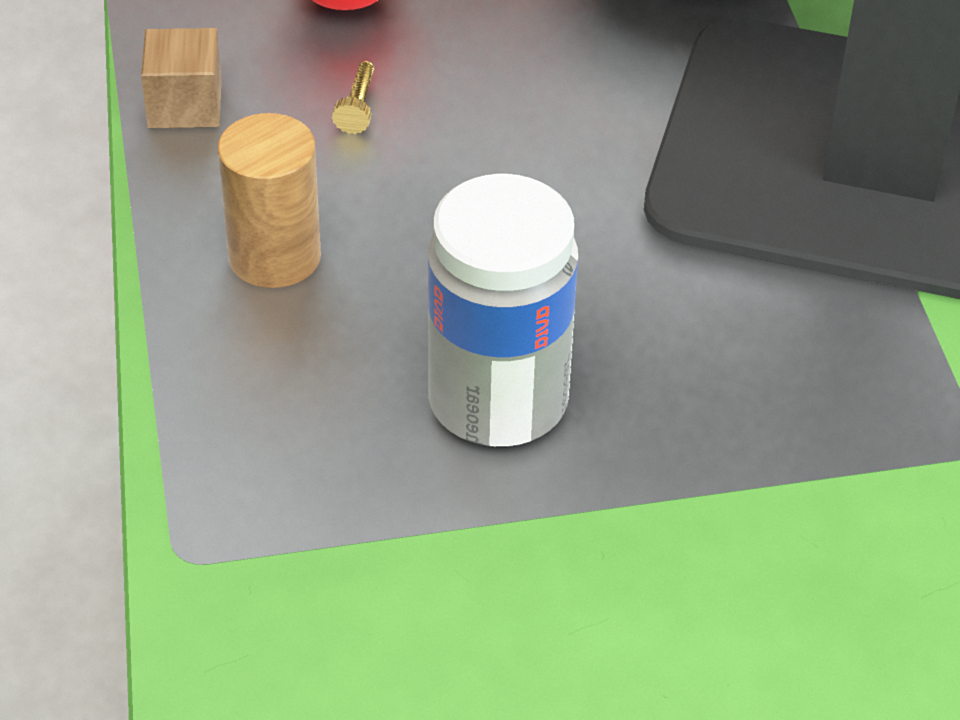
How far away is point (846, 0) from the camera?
1.207m

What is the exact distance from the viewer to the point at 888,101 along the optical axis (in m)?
1.048

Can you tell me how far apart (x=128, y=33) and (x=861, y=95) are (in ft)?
1.282

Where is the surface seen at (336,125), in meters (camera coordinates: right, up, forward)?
(-0.072, 0.118, 1.125)

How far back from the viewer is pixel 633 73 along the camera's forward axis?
1.162 meters

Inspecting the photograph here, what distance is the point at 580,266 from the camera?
1.065 m

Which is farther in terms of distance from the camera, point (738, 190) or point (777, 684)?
point (738, 190)

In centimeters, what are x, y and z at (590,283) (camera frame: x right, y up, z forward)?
(5.3, 3.6, 105.8)

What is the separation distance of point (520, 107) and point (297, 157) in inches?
6.83

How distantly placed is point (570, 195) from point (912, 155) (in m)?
0.167

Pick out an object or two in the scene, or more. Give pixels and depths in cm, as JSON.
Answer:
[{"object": "bolt", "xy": [354, 105], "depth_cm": 111.4}, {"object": "jar", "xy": [501, 309], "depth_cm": 91.6}]

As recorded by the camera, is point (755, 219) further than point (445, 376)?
Yes

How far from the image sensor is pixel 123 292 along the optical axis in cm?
105.0

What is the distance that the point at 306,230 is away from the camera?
1.035 m

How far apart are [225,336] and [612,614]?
9.17 inches

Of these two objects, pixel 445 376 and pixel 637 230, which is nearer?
pixel 445 376

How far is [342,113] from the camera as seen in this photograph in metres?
1.118

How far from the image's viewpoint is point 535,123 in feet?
3.722
